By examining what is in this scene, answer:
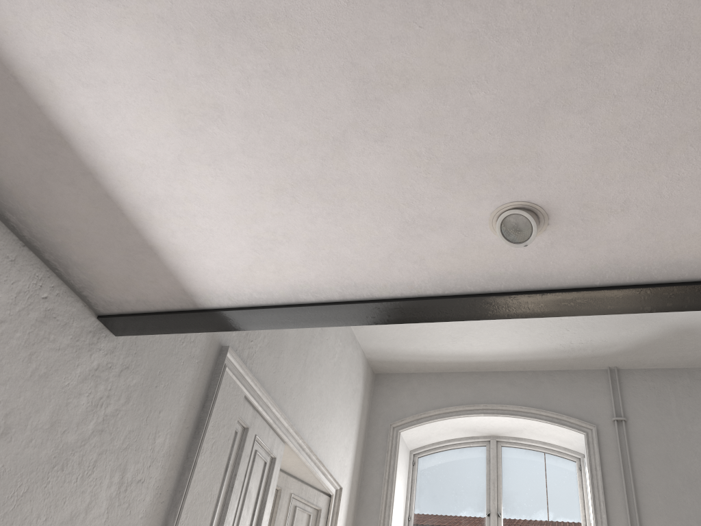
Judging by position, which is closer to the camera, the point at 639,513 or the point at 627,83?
the point at 627,83

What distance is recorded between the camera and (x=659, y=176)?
167 centimetres

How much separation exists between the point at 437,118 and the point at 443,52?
197mm

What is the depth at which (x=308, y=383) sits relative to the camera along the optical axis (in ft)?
16.3

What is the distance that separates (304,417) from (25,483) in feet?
8.98

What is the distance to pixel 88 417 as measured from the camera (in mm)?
2626

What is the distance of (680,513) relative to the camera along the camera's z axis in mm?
5097

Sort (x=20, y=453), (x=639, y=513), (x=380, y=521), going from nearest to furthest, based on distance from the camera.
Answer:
(x=20, y=453), (x=639, y=513), (x=380, y=521)

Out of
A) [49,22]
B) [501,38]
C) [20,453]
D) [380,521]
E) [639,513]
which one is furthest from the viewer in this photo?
[380,521]

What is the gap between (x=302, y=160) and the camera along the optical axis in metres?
1.81

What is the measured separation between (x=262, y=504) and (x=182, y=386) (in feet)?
4.36

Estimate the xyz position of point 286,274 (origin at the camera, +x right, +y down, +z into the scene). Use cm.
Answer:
(-24, 3, 227)

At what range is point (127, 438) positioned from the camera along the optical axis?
285cm

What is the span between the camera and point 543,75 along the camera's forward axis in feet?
4.87

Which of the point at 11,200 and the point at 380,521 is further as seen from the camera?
the point at 380,521

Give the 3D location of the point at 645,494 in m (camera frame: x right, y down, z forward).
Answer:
(2.56, 1.96, 5.27)

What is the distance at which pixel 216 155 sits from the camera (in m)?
1.85

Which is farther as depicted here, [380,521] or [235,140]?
[380,521]

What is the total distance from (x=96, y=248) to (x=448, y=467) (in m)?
5.07

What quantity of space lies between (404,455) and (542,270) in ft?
15.6

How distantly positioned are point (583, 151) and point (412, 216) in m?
0.54

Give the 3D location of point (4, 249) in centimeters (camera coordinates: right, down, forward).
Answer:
(-130, -7, 228)

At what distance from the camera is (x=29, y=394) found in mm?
2337
